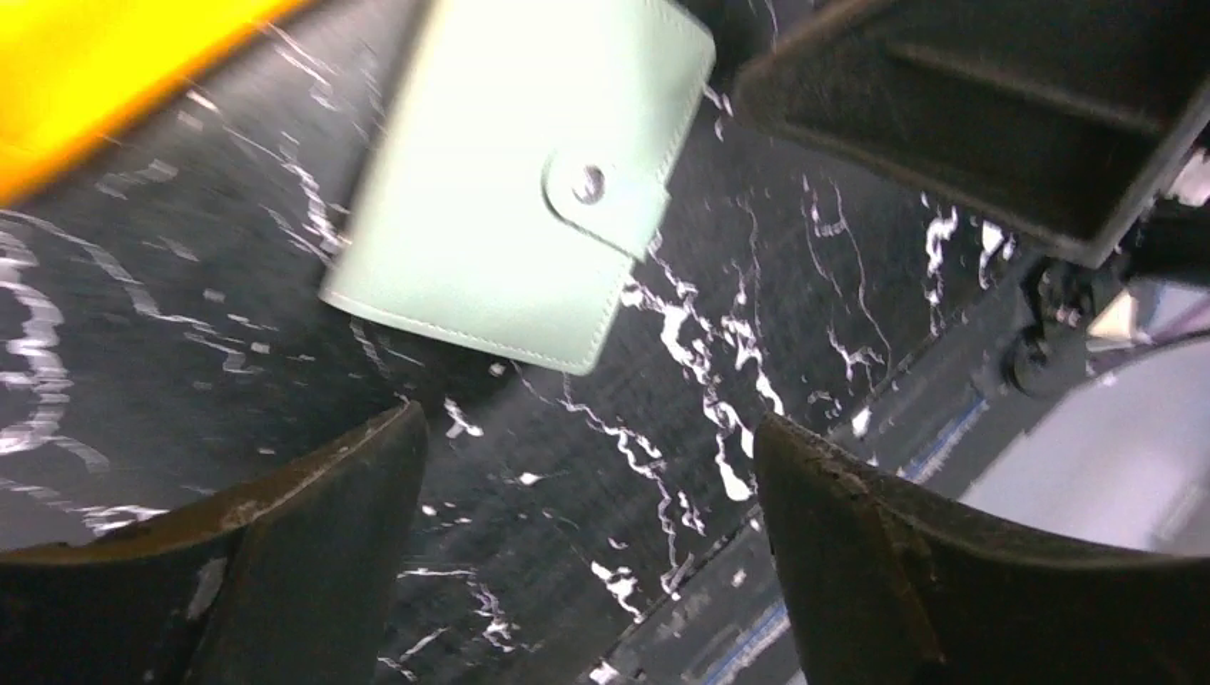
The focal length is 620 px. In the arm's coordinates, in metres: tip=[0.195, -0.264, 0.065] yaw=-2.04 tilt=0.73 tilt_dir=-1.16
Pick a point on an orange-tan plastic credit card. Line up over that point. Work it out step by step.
Orange-tan plastic credit card: at (99, 56)
Spot straight below the gripper: (503, 357)
Offset right in the image ~ -0.081 m
Offset up in the image ~ 0.078 m
Image right, in the arm's axes = (cos(yaw), sin(yaw)) = (cos(-2.04), sin(-2.04)) = (-0.452, -0.892)
Image up, in the arm's axes = (-sin(yaw), cos(yaw)) = (0.892, -0.452)
Move = offset right * image right + offset up * image up = -0.081 * (-0.452, -0.892) + 0.078 * (0.892, -0.452) = (0.106, 0.037) m
Goal = tip + move = (0.195, -0.264) + (0.106, 0.037) = (0.301, -0.227) m
Length of the move = sqrt(0.106**2 + 0.037**2) = 0.112 m
Lined up already (within 0.02 m)? 0.112 >= 0.02, so no
